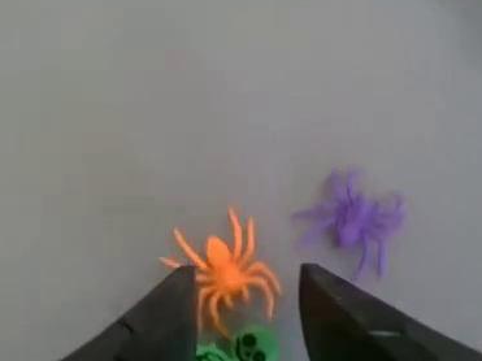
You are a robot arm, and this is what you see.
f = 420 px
(1) Which direction should the purple spider at x=352, y=214 be nudged, left or right, to bring it sideways toward the orange spider at x=225, y=277 in the picture?
Solution: left
(2) Would pushing the orange spider at x=225, y=277 toward the purple spider at x=352, y=214 send it rightward in this image?
Solution: yes
